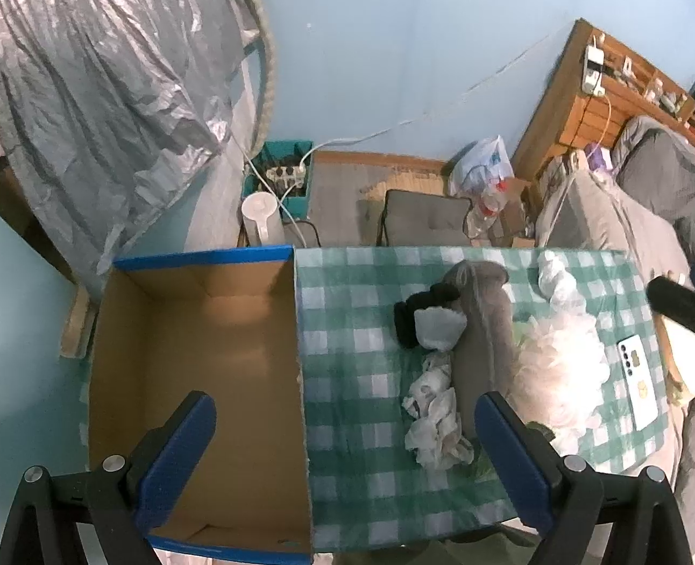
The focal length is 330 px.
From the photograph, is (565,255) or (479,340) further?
(565,255)

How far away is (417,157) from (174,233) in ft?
3.720

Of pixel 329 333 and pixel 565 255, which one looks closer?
pixel 329 333

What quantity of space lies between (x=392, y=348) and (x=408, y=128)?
1.174 metres

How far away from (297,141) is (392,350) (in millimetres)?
1227

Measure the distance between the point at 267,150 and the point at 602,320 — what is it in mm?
1369

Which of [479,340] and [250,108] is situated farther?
[250,108]

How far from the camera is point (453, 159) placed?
4.654 ft

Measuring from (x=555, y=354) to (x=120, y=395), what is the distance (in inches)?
18.74

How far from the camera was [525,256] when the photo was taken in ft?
1.527

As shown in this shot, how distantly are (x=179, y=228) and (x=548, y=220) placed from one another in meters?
1.232

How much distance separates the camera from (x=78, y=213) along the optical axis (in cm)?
32.8

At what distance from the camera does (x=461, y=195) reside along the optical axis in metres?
1.324

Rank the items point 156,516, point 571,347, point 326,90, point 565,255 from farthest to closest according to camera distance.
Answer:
1. point 326,90
2. point 565,255
3. point 571,347
4. point 156,516

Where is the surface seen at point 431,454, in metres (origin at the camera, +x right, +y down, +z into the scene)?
(0.090, 0.181, 0.307)

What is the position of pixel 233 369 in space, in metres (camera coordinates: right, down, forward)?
(-0.136, 0.103, 0.368)

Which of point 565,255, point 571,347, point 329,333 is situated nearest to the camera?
point 571,347

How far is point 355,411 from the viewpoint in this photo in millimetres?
358

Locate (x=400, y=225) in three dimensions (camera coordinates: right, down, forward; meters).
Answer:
(0.170, -0.183, 1.038)

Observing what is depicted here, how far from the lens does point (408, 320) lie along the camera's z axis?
0.380 meters

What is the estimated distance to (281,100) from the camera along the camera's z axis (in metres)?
1.149

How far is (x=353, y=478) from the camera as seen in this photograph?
0.322 m

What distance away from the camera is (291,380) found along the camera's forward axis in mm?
366
